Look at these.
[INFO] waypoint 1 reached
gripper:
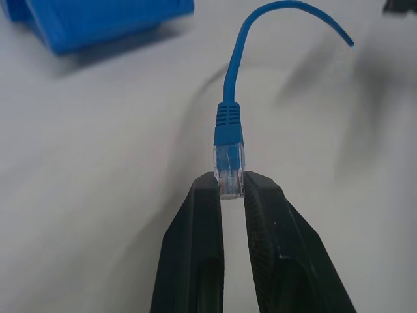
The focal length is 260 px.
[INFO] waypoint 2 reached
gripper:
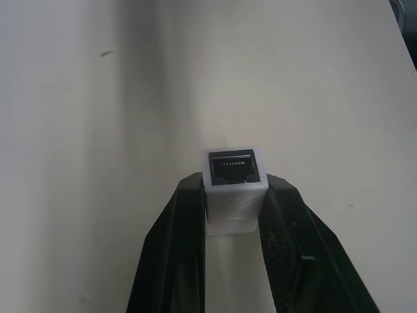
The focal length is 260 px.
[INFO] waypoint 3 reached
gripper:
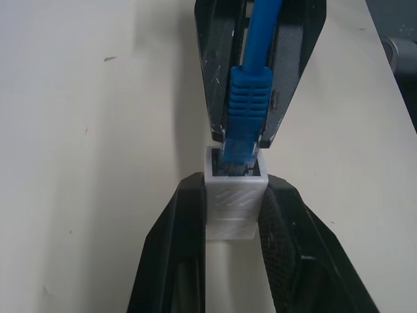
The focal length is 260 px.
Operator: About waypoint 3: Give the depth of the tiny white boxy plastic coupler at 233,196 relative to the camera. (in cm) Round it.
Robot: 9 cm
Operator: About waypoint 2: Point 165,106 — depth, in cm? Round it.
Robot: 13 cm
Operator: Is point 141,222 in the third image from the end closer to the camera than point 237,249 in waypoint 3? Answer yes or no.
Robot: no
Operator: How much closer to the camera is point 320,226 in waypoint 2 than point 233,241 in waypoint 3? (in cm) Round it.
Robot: 4 cm
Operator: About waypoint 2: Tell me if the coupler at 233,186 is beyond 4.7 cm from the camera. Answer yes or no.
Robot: yes
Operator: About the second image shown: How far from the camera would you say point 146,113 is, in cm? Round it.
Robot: 13 cm
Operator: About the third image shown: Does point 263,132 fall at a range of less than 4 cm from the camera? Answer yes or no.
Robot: no
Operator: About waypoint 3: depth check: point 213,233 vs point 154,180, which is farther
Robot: point 154,180
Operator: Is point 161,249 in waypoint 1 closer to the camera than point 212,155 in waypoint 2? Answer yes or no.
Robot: yes
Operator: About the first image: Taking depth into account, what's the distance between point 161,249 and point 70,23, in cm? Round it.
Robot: 15 cm
